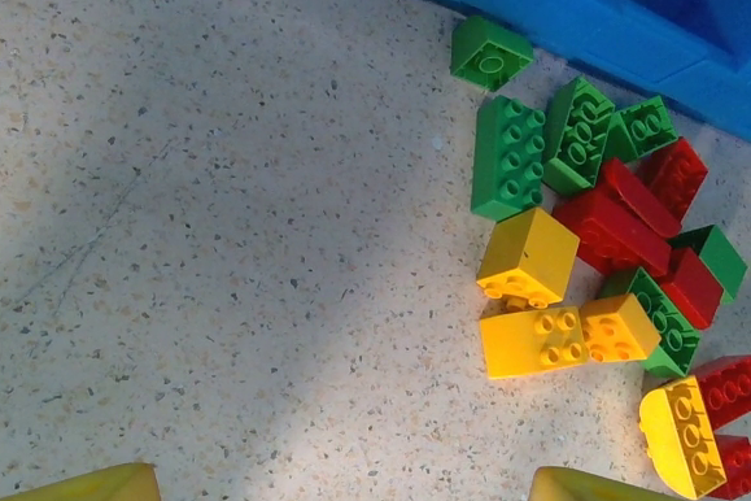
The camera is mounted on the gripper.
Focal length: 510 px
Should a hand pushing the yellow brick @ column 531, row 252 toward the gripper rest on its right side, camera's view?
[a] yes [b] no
[a] yes
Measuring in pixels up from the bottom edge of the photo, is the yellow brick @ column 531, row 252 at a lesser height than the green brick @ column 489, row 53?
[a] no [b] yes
[b] yes
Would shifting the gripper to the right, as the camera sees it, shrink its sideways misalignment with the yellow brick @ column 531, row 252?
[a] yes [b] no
[a] yes
